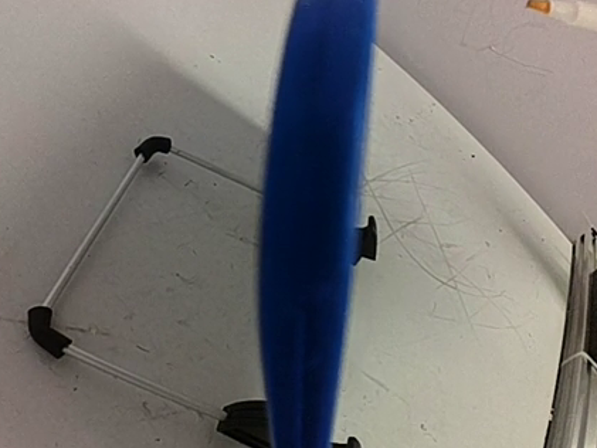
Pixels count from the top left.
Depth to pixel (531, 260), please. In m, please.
0.526 m

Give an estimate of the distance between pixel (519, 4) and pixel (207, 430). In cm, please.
67.6 cm

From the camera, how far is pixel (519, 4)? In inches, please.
23.7 in

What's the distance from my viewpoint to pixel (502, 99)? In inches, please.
26.0 in

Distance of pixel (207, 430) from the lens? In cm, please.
21.3 cm

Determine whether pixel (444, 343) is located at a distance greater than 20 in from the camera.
no

